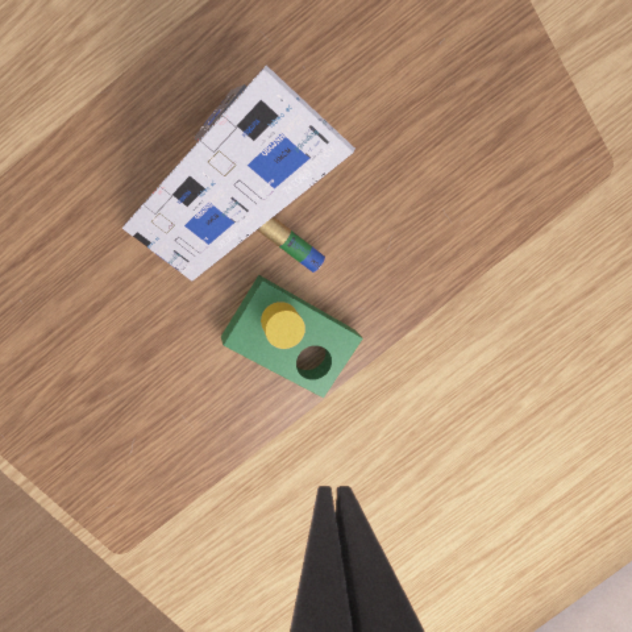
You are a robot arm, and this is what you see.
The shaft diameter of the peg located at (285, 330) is 0.034 metres.
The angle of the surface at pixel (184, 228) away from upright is 46°.
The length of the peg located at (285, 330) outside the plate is 0.027 metres.
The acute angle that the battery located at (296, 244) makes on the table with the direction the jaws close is 38°.
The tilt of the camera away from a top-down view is 22°.
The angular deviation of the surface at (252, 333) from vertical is 90°.
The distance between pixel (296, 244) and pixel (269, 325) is 0.077 metres.
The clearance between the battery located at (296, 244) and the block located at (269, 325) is 0.027 metres.
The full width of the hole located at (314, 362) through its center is 0.034 metres.
